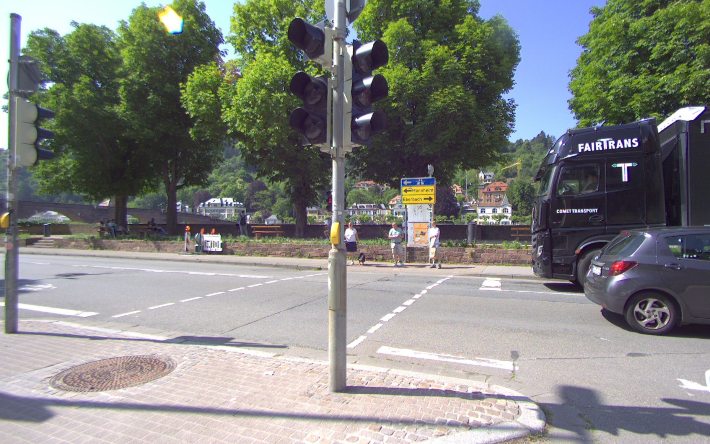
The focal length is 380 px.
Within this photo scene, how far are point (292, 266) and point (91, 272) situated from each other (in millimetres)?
6368

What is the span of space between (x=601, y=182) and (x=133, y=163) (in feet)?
108

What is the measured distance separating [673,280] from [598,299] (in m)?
0.94

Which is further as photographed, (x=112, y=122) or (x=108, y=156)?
(x=108, y=156)

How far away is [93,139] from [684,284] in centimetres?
3411

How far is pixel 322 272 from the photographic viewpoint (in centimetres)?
1242

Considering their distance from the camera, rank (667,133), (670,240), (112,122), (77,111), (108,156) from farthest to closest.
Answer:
(108,156)
(112,122)
(77,111)
(667,133)
(670,240)

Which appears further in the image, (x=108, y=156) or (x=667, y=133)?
(x=108, y=156)

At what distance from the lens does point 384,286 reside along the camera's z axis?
8.98m

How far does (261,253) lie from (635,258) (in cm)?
1630

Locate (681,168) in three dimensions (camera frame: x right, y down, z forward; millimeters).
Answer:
(7331, -1139, 8355)

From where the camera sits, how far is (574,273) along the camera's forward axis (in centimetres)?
560

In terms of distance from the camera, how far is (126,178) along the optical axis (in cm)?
2951

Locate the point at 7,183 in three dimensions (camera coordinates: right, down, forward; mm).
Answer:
(-4660, -489, 5113)

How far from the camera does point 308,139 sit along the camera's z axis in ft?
10.4

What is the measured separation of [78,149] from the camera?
2879 cm

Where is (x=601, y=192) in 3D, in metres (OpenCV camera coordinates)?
(5.72, -0.66, 8.68)

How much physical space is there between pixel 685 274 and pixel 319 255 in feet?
47.5

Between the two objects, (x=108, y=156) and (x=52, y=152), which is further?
(x=108, y=156)

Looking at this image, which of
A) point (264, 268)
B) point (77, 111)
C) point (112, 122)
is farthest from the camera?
point (112, 122)

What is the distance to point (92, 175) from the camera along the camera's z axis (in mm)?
29233

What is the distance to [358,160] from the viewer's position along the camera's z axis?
21.3 meters

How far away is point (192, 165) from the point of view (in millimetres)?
31858
